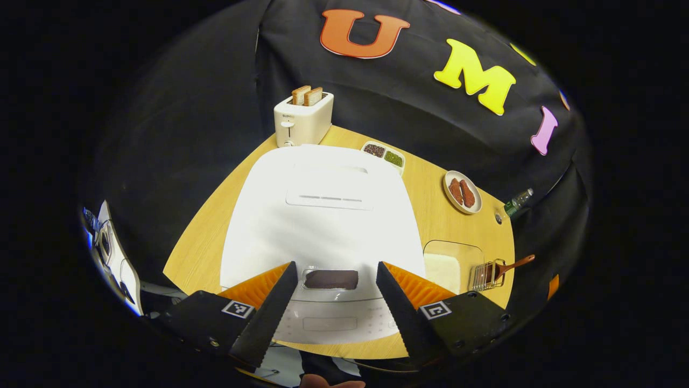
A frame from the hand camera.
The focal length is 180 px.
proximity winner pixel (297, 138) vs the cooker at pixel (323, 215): The cooker at pixel (323, 215)
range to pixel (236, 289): 8.8 cm
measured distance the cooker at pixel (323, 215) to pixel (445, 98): 65.3 cm
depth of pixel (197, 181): 57.0 cm
